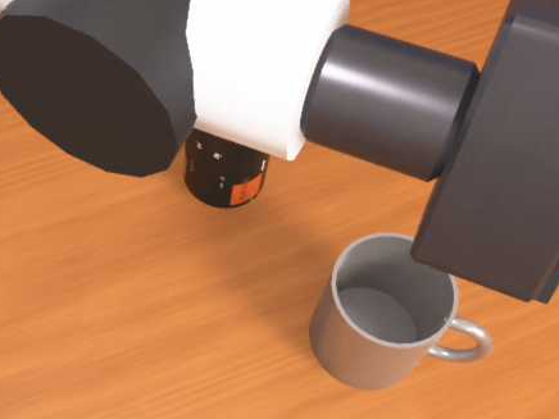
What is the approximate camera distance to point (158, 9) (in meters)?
0.26

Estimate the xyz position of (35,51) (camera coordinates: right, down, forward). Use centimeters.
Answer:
(-8.0, -5.2, 26.5)

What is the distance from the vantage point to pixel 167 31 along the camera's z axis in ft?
0.85

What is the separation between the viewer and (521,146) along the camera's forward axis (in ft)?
0.85

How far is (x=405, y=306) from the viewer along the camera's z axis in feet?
2.12

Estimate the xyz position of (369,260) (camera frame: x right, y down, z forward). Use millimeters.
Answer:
(65, 38, 613)

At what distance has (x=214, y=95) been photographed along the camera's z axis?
0.891 ft

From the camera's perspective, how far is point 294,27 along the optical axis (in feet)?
0.86

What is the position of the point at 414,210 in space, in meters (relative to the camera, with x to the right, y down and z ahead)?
(0.111, 0.001, 0.701)

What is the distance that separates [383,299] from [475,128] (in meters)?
0.40

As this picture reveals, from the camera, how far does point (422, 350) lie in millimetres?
558

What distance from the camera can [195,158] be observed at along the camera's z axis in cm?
62.7

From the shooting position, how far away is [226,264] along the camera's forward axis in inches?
25.70
